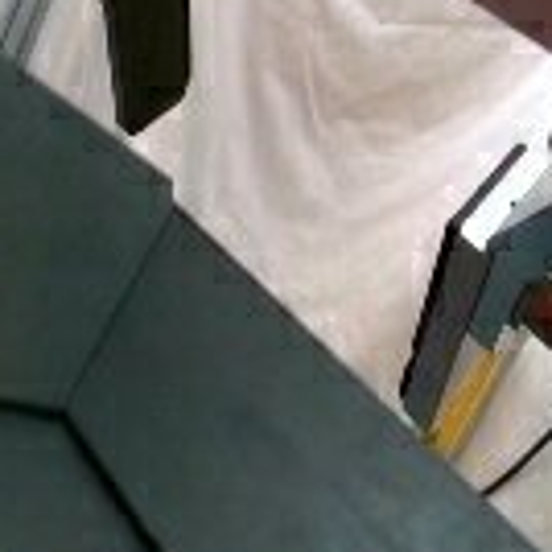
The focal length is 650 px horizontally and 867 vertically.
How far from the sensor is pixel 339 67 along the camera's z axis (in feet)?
2.50

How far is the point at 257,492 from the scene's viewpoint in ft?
1.52

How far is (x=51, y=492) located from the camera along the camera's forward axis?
41.8 cm

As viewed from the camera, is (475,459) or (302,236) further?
(302,236)

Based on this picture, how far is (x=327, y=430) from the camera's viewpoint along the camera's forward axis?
19.74 inches

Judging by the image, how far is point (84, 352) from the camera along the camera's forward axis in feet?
1.73

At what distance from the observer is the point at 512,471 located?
22.08 inches

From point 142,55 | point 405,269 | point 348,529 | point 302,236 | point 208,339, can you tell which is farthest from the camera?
point 302,236

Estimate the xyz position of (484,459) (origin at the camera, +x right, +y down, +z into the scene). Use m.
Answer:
(0.186, 0.123, 0.579)

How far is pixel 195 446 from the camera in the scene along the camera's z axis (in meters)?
0.48

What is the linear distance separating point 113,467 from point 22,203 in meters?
0.17

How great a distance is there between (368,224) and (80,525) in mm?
407

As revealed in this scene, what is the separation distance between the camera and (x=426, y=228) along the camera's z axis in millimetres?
681

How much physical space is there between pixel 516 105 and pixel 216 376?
37.5 centimetres

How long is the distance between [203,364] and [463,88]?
0.36 m

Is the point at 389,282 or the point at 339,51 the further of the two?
the point at 339,51

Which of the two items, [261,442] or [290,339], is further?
[290,339]

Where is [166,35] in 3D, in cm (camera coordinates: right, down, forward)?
(-2.4, -4.0, 14.6)

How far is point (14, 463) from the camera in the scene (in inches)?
16.31

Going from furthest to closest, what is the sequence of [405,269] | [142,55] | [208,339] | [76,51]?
[76,51], [405,269], [208,339], [142,55]

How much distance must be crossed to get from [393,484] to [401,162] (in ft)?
1.03

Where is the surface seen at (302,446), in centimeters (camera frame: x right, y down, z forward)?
(2.0, 9.9, 49.1)
